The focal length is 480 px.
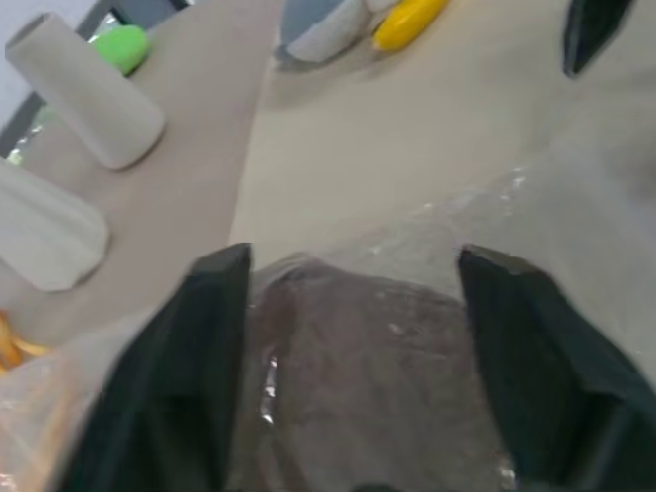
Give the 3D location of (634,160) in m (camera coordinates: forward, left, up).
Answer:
(0.204, -0.131, 0.036)

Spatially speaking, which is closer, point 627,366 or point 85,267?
point 627,366

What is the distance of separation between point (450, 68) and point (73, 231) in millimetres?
294

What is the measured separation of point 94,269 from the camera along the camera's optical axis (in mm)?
371

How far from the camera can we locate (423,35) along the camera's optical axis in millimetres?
341

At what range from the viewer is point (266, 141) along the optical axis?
1.205 ft

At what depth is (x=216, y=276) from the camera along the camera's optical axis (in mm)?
80

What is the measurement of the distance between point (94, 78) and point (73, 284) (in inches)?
7.01

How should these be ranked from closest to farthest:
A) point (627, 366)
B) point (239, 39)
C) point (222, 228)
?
point (627, 366), point (222, 228), point (239, 39)

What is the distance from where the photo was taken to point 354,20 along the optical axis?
0.359 m

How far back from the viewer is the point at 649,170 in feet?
0.654

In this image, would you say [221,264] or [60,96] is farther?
[60,96]

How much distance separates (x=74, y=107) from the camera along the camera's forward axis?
0.402 metres

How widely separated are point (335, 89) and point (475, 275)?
293 millimetres

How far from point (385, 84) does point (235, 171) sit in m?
0.129

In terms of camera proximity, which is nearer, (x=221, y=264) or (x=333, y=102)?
(x=221, y=264)

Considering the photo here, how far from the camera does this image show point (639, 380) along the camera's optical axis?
69 mm

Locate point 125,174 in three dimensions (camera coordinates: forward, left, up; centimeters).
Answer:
(44.3, 19.1, 6.8)

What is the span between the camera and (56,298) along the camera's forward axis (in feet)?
1.231

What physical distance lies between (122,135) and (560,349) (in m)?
0.434

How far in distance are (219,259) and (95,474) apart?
4.0 centimetres

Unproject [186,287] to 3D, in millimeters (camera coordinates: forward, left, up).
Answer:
(78, 23, -7)

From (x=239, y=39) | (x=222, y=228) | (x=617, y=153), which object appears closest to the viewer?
(x=617, y=153)
